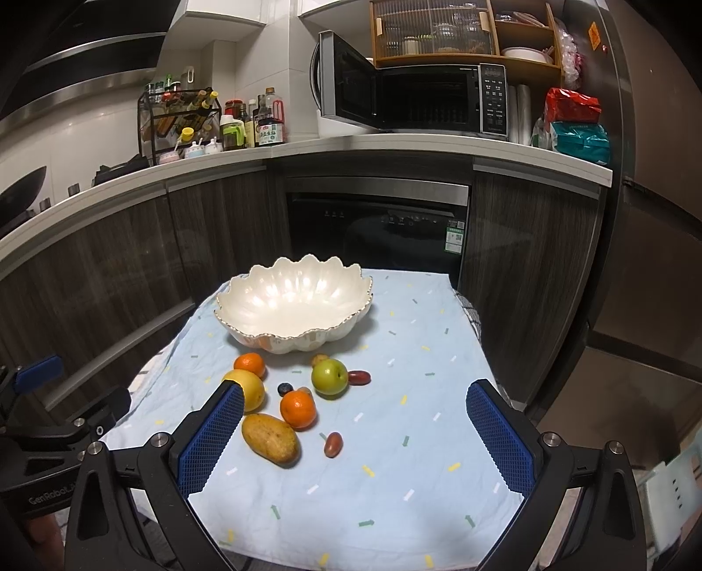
Please report how much more distance separates the camera from pixel (x=206, y=245) than from pixel (x=392, y=449). In inches, please. Around 16.5 in.
Please report how much more distance separates the camera from pixel (x=437, y=269) than from pixel (x=189, y=436). In inches, please. Around 24.4 in.
Please report how much more distance separates the camera from pixel (x=154, y=285) than from pixel (x=259, y=408). In inches, please. Around 9.8 in.
I want to know how far pixel (x=474, y=195) is from the camera. In inches, please. Around 21.4 in.
